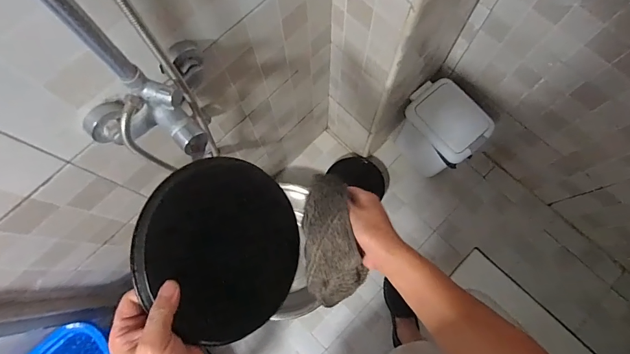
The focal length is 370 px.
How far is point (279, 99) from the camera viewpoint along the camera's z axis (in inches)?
38.96

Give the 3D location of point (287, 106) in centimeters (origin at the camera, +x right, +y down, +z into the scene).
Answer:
(-7.9, -20.1, 105.5)

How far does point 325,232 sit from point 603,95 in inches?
33.71

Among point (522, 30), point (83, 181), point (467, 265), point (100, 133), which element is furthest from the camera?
point (467, 265)

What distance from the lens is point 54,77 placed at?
0.460 metres

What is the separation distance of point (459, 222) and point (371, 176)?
39.2 centimetres

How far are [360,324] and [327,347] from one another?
13.8cm

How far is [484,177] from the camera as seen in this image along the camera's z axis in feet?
4.599

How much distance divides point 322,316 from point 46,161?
39.95 inches

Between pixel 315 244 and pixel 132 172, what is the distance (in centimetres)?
44.4

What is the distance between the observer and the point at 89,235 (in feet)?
2.554

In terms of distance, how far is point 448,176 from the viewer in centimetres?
143.8

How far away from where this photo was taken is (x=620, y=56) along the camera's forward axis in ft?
2.679

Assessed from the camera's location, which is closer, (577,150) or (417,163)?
(577,150)

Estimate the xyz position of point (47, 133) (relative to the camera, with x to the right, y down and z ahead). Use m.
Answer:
(-0.375, -0.060, 0.519)

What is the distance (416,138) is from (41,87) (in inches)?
47.67

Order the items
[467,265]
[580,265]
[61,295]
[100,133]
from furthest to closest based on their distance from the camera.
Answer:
1. [467,265]
2. [580,265]
3. [61,295]
4. [100,133]

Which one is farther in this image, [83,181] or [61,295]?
[61,295]

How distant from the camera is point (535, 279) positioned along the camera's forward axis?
1.329 m

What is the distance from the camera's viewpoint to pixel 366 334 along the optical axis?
131.8 cm

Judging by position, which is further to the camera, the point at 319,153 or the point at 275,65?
the point at 319,153

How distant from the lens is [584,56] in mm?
905

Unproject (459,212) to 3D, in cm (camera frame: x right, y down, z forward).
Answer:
(56.9, 14.1, 145.2)
